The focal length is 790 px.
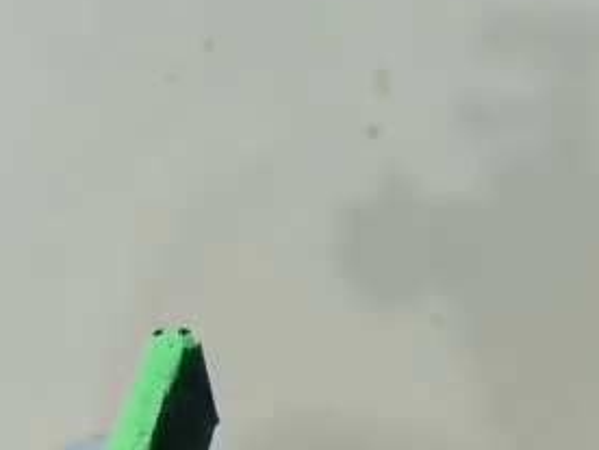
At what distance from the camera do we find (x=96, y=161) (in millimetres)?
374

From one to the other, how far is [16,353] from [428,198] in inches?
9.16

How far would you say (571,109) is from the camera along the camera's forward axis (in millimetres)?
325

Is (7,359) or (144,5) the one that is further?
(7,359)

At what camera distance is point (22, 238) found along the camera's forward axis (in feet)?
1.280

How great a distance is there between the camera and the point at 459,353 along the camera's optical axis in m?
0.355

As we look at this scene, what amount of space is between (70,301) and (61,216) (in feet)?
0.141

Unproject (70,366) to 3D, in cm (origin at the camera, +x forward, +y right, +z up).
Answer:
(39.7, -12.0, -7.4)

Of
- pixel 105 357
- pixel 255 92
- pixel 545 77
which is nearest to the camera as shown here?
pixel 545 77

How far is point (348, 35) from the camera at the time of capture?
0.339m

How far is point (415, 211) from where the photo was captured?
1.139 feet

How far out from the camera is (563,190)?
332 millimetres

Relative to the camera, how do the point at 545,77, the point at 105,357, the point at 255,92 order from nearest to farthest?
the point at 545,77, the point at 255,92, the point at 105,357

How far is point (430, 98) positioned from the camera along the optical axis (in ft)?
1.105

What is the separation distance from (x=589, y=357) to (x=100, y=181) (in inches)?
9.67

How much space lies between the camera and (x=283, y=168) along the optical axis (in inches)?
14.01

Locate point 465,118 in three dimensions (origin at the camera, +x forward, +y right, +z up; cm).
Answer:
(33.5, 7.2, 4.6)

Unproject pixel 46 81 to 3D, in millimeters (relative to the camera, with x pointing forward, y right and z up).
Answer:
(373, -127, 68)

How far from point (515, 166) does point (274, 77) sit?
115mm

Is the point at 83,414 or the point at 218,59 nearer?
the point at 218,59

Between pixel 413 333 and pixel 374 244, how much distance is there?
45 millimetres

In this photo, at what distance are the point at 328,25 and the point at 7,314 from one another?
225mm
